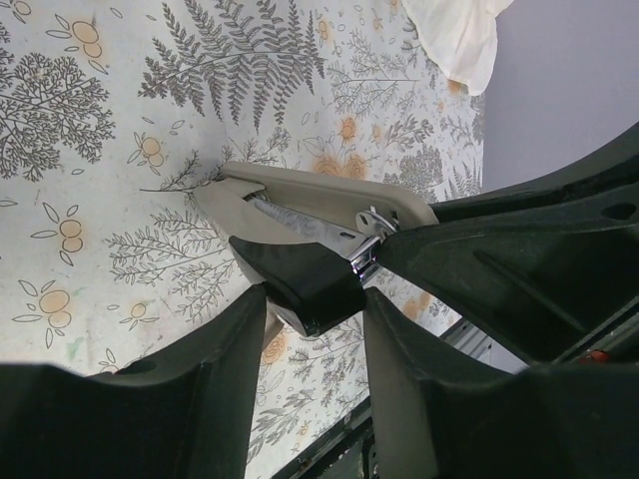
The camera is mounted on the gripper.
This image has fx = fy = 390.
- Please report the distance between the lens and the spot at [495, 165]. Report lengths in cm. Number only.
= 65.1
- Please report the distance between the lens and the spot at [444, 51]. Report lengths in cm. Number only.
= 45.1
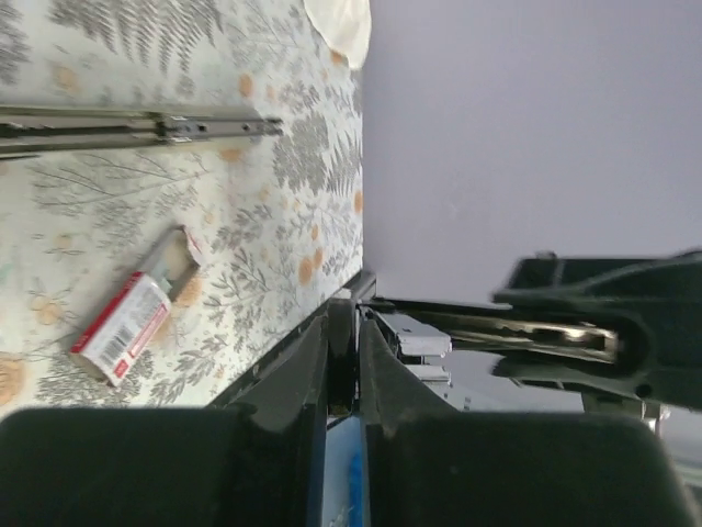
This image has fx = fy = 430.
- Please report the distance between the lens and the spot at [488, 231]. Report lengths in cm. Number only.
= 76.2
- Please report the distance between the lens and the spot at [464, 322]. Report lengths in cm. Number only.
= 21.3
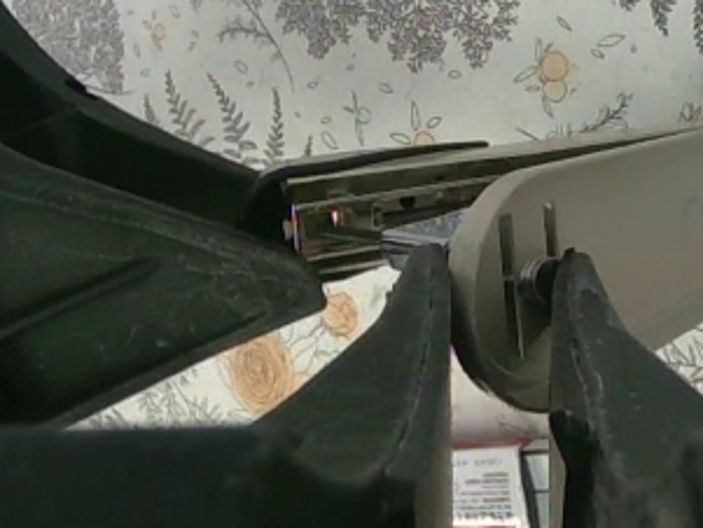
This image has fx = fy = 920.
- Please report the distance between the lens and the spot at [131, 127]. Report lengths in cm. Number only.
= 24.2
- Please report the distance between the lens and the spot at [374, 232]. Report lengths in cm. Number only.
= 21.6
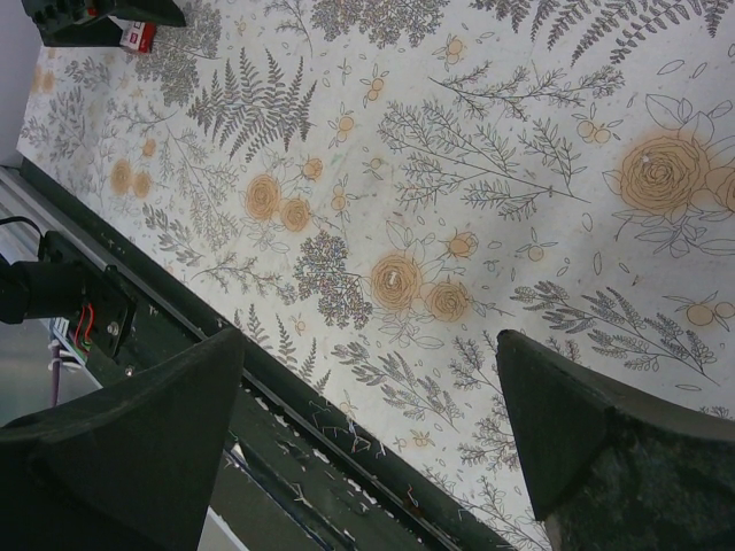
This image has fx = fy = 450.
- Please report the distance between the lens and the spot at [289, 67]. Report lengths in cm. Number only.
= 37.3
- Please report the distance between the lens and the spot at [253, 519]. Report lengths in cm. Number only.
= 38.1
